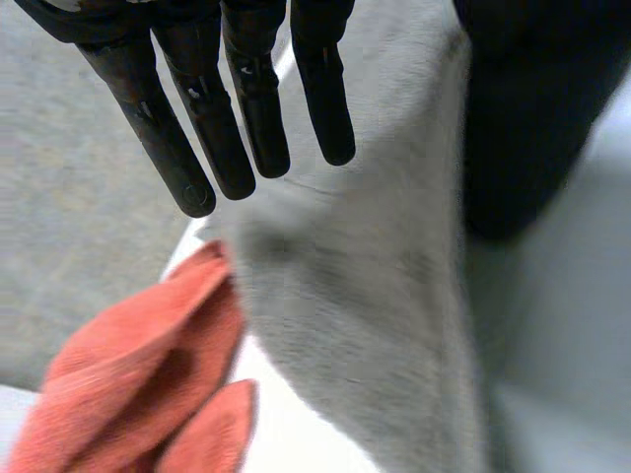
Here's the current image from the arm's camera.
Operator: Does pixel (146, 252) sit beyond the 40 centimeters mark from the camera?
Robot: yes
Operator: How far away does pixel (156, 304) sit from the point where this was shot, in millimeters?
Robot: 211
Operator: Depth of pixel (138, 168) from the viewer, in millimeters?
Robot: 544
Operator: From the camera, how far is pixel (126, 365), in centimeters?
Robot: 19.3
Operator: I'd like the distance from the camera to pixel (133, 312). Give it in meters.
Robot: 0.213
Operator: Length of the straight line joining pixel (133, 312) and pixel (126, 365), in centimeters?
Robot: 3.1
